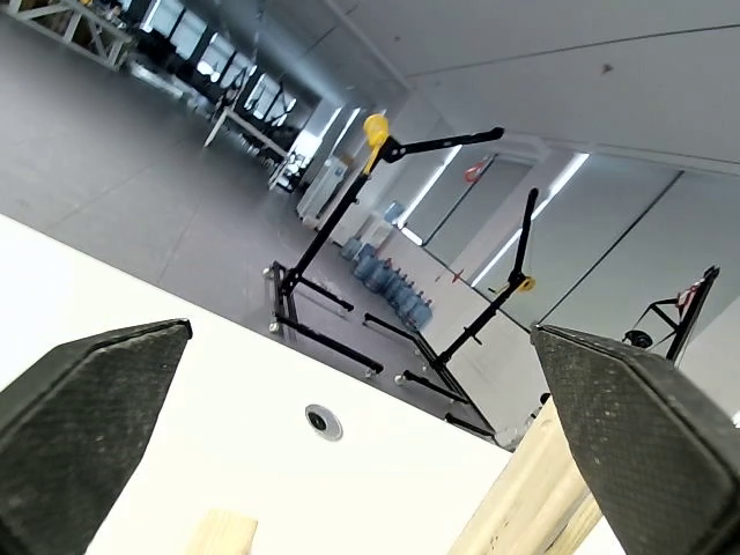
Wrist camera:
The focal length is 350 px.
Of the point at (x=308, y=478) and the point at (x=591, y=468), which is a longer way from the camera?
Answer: point at (x=308, y=478)
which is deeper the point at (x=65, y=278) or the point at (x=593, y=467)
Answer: point at (x=65, y=278)
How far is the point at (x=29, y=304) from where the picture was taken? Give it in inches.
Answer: 11.8
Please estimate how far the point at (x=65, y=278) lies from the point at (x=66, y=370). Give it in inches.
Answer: 15.2
